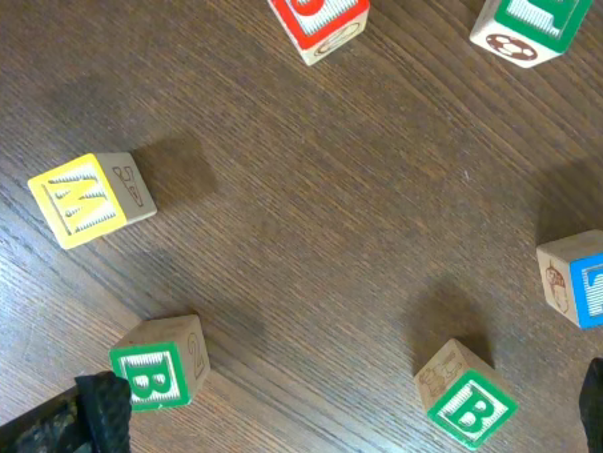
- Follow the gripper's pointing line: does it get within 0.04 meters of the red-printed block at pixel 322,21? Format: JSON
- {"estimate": false}
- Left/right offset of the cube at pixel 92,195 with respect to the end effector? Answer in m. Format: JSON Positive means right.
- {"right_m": -0.097}
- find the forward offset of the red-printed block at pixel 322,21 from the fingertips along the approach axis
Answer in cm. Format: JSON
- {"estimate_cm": 10.3}
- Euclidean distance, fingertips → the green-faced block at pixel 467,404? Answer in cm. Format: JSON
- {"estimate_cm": 11.2}
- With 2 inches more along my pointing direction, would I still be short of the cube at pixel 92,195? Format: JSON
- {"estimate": true}
